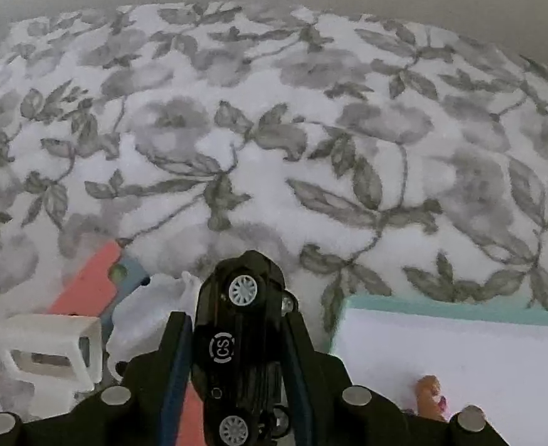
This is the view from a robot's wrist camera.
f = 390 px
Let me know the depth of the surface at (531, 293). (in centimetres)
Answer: 19.8
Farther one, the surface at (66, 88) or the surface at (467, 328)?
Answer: surface at (66, 88)
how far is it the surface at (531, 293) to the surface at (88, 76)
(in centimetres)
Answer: 40.0
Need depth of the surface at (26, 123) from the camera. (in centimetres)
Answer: 29.2
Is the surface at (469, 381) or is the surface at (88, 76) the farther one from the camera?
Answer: surface at (88, 76)
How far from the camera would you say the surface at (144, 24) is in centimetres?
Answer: 35.9
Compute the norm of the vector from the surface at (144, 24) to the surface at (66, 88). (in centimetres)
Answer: 11.5
